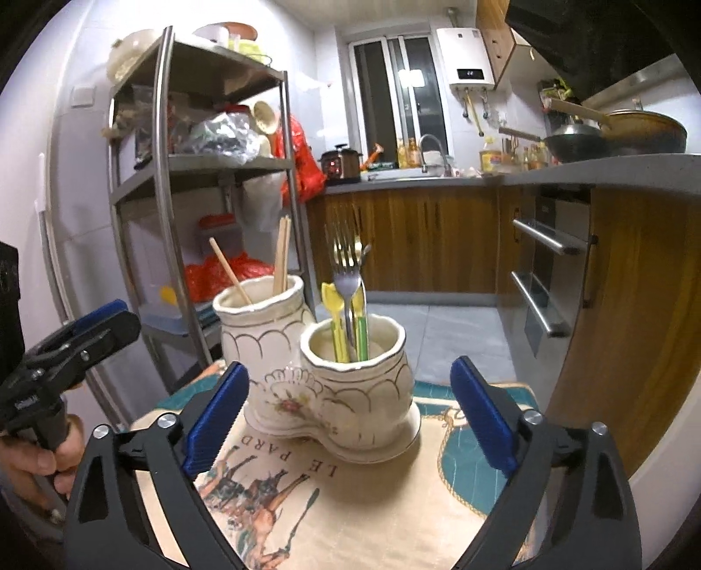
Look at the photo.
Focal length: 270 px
From the camera's point of view, is the spot at 390,299 more than 1 m away? -> yes
What's the distance from my viewpoint to the spot at 422,333? -> around 1.40 m
What distance is the spot at 419,86 from the camera at? -> around 1.74 m
how far is the spot at 333,382 from the spot at 527,362 in real life -> around 0.92 m
What's the camera depth reading for the spot at 527,362? -> around 0.80 m
Estimate depth: the spot at 333,382. -> around 0.18 m
Which of the spot at 512,113 and the spot at 170,355 is at the greater distance from the camera? -> the spot at 512,113
How far is the spot at 390,299 from the spot at 170,355? -> around 1.34 m
